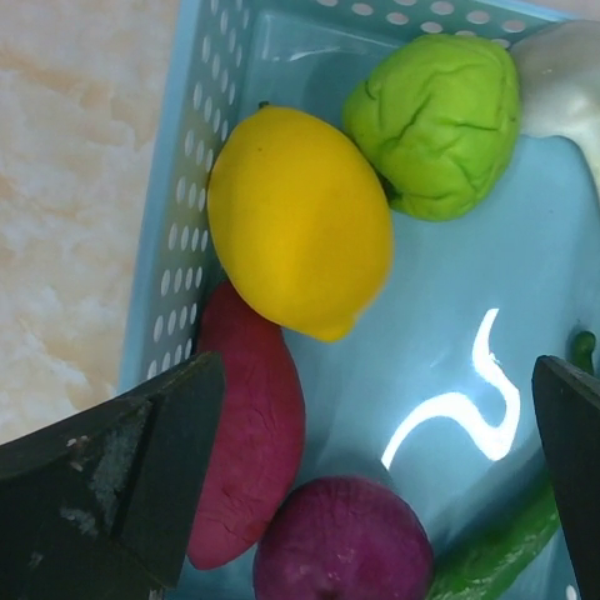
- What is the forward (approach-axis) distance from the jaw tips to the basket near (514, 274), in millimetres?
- 95mm
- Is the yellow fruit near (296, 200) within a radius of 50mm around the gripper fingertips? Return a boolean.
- False
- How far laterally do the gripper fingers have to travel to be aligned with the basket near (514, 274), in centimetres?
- Right 6.7cm
